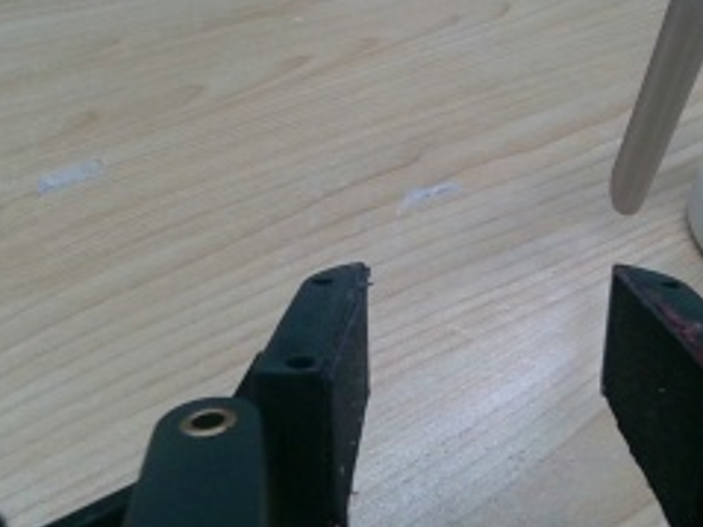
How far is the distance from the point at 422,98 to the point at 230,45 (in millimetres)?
100

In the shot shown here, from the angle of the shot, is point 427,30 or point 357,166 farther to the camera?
point 427,30

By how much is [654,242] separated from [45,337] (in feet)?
0.59

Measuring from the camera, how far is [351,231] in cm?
20.7

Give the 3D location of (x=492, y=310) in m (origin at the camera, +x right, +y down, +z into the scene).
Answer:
(0.040, 0.013, 0.178)

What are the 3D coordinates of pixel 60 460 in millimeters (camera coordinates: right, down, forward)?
(-66, 45, 154)

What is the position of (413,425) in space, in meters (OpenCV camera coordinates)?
(0.015, 0.039, 0.153)

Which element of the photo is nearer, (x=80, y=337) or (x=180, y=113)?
(x=80, y=337)

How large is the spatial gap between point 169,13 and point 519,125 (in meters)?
0.19

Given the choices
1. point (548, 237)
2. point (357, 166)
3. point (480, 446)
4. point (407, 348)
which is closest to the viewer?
point (480, 446)

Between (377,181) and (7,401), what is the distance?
12.7 centimetres

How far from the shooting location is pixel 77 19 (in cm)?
33.4

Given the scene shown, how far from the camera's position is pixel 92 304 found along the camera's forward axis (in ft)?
0.62

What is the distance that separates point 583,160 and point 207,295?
5.52 inches

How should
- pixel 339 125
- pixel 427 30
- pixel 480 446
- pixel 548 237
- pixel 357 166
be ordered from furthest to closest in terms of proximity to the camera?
pixel 427 30 > pixel 339 125 > pixel 357 166 > pixel 548 237 > pixel 480 446

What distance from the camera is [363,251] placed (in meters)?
0.20

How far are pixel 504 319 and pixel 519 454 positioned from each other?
0.138 ft

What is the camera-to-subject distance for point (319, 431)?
74 mm

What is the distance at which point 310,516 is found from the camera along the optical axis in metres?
0.08

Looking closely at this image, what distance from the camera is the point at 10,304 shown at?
192 millimetres

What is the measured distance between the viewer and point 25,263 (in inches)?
8.04

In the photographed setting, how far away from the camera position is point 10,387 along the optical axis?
0.17 m

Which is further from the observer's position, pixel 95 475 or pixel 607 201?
pixel 607 201
